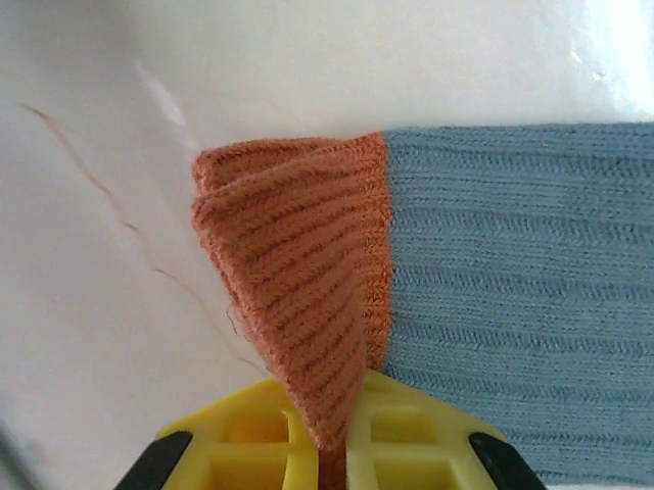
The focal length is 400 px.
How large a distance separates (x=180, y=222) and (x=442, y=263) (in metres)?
0.063

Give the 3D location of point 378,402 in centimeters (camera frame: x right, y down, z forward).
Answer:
(1.0, 2.9, 7.4)

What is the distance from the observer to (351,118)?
0.087 m

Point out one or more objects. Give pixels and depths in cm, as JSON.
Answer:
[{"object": "orange cuff", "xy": [291, 277], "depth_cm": 6.5}, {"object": "blue-grey sock", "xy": [521, 296], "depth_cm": 8.9}]

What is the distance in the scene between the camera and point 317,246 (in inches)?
2.82

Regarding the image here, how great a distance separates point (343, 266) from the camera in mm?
79

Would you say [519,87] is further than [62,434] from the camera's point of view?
No

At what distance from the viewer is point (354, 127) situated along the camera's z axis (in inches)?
3.45

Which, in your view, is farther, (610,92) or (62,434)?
(62,434)

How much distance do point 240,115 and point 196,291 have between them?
45 millimetres

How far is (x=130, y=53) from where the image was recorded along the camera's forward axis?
0.293 feet

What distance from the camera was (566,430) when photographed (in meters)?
0.095

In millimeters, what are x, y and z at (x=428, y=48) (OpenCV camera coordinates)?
(21, -40, 82)

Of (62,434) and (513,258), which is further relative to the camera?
(62,434)

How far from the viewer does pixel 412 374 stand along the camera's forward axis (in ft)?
0.311

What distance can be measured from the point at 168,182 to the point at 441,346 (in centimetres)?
7.5

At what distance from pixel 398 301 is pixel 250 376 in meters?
0.046

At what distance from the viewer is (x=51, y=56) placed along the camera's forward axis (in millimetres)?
91
